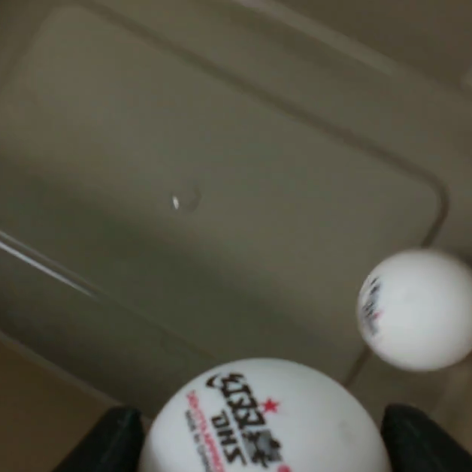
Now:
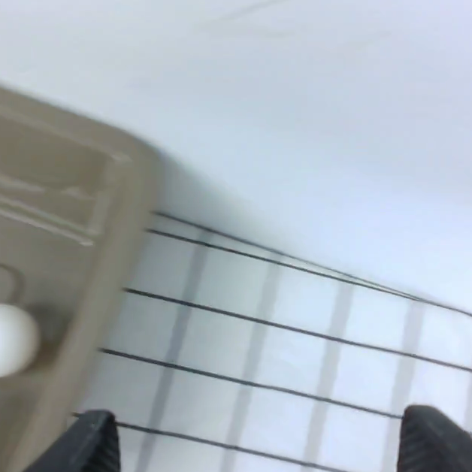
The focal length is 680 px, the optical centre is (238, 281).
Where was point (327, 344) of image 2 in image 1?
out of view
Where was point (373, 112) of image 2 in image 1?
out of view
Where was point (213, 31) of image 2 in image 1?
out of view
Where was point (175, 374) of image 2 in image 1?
out of view
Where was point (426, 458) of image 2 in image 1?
on the gripper
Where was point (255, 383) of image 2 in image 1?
out of view
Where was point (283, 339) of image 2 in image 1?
out of view
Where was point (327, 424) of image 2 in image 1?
out of view
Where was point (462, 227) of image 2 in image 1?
out of view
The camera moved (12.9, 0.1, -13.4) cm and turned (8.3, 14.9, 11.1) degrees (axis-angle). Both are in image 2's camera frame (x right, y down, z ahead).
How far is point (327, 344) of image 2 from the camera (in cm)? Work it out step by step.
Same point in image 1: out of view, so can't triangulate
Estimated depth ≈ 40.7 cm
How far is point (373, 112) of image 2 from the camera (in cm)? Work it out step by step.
Same point in image 1: out of view, so can't triangulate
Estimated depth ≈ 24.5 cm
